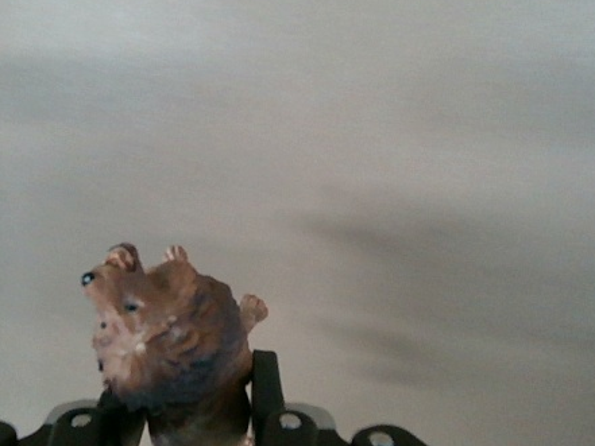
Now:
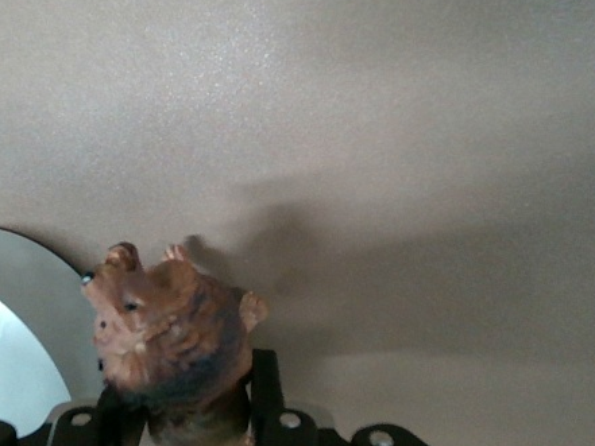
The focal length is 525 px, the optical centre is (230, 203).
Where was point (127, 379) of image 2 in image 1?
moved
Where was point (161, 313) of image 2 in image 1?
moved
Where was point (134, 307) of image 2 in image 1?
moved
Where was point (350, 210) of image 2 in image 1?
out of view
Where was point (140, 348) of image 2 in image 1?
moved
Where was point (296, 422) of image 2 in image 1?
on the gripper
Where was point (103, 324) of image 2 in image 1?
moved
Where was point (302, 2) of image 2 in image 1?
out of view
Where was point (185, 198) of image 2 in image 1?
out of view
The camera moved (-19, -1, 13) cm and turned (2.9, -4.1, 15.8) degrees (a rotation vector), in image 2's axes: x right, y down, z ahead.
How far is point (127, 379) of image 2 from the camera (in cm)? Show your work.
Match in image 1: it moved, so can't triangulate
Estimated depth ≈ 11.5 cm
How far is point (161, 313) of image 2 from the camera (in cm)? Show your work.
Match in image 1: it moved, so can't triangulate
Estimated depth ≈ 11.5 cm
